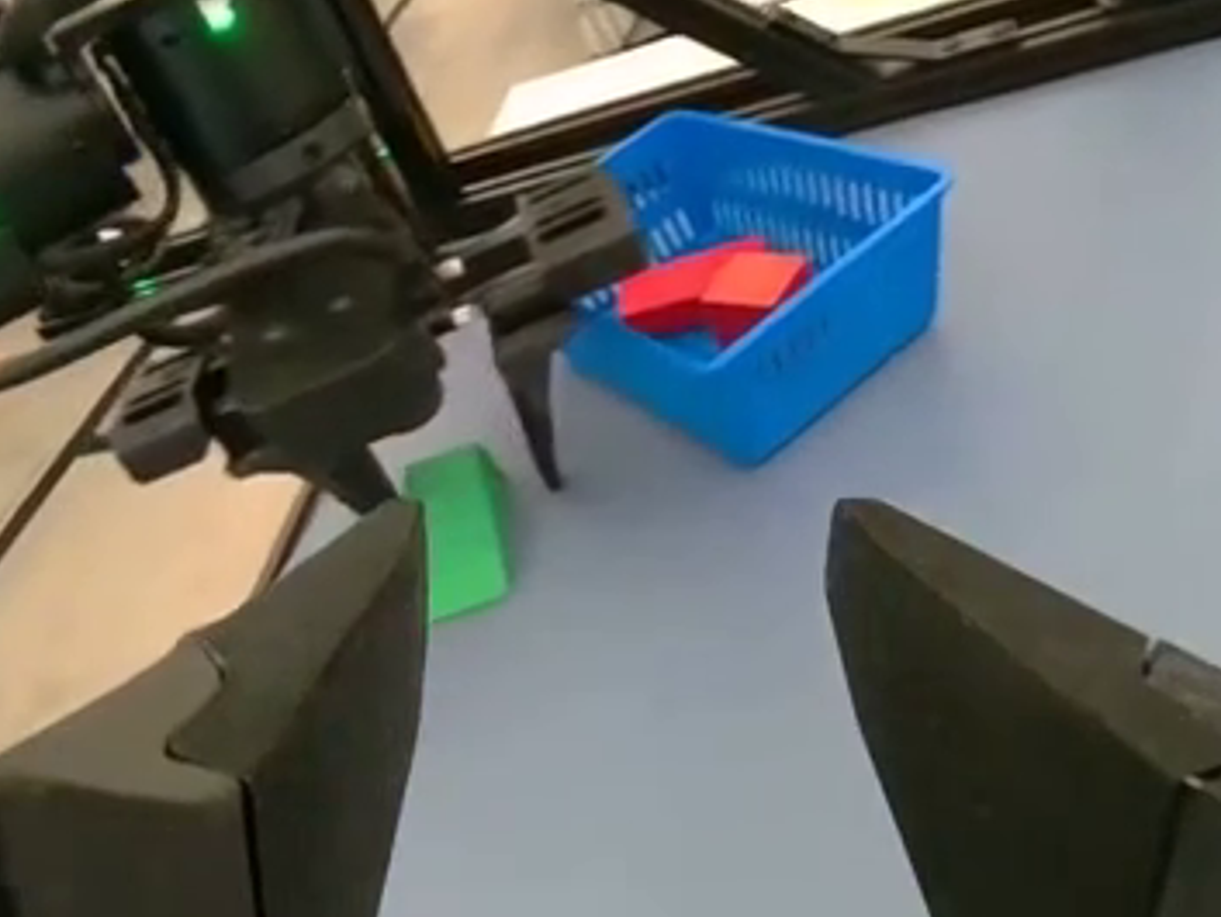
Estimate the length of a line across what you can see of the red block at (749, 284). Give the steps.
True span ≈ 4.0 cm
Endpoints: (703, 322), (789, 253)
Span in pixels = √((789 - 703)² + (322 - 253)²) = 110 px
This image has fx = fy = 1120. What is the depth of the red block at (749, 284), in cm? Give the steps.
Distance from the camera = focal length × true span / span in pixels = 1120 × 4.0 / 110 = 40.7 cm
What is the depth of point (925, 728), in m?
0.09
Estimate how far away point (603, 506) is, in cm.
38.3
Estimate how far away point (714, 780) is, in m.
0.28
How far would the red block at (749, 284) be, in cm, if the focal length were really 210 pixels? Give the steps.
Distance from the camera = focal length × true span / span in pixels = 210 × 4.0 / 110 = 7.6 cm
